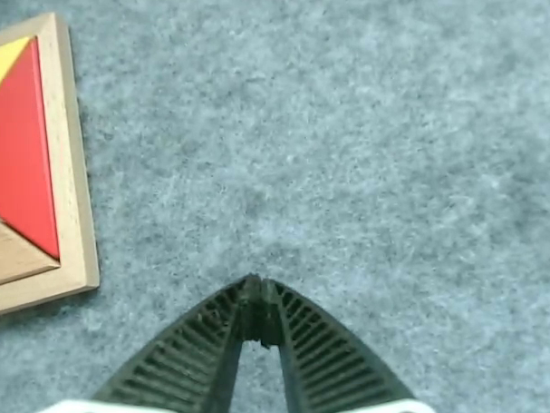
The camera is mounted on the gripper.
Is it the case that pixel 522,363 lies farther from the camera than pixel 18,362? -> No.
Pixel 372,175 is how far from the camera? -> 140 mm.
Depth reading at pixel 14,342? -> 158 mm.
For this image, is the camera closer to pixel 104,305 or not, when compared with pixel 408,366? -> No.
Estimate depth: pixel 78,363. -> 151 mm.
What's the length of the vector from pixel 522,363 to pixel 104,305? -> 142 mm.
